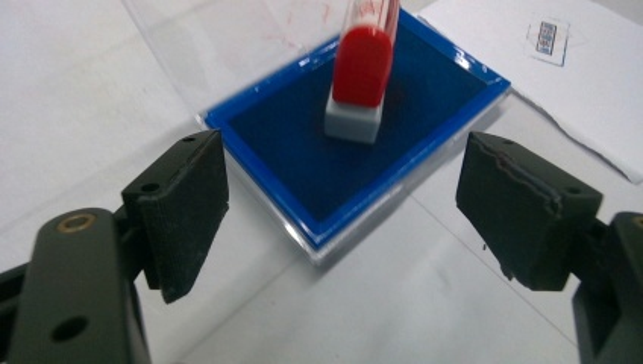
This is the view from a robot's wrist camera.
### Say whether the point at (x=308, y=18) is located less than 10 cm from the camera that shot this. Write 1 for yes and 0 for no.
0

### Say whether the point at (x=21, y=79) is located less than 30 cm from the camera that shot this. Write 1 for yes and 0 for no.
1

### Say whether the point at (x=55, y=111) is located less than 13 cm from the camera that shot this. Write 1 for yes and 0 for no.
0

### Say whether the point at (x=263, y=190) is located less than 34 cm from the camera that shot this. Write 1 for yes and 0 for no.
1

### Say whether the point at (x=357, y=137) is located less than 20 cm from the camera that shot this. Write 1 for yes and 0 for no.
1

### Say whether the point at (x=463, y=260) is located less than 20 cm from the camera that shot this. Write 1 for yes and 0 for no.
1

